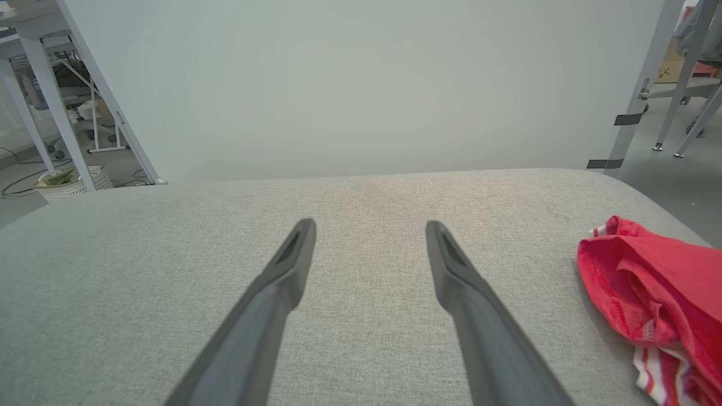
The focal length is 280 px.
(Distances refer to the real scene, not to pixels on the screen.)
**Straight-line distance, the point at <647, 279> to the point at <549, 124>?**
44.6 cm

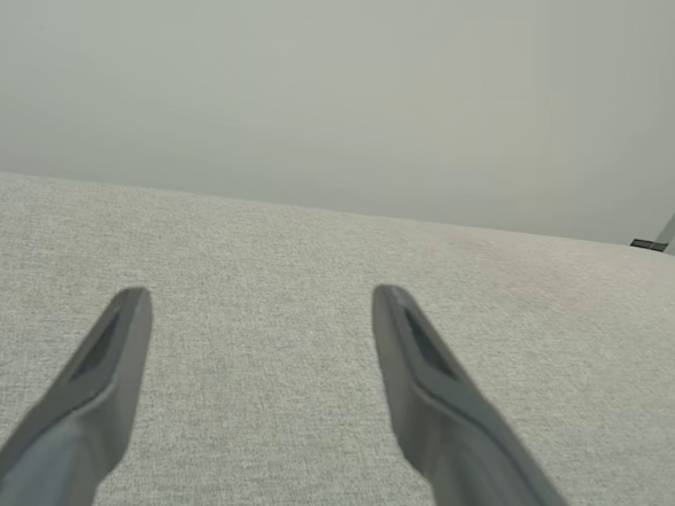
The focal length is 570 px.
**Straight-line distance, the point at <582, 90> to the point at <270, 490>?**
66.6 cm

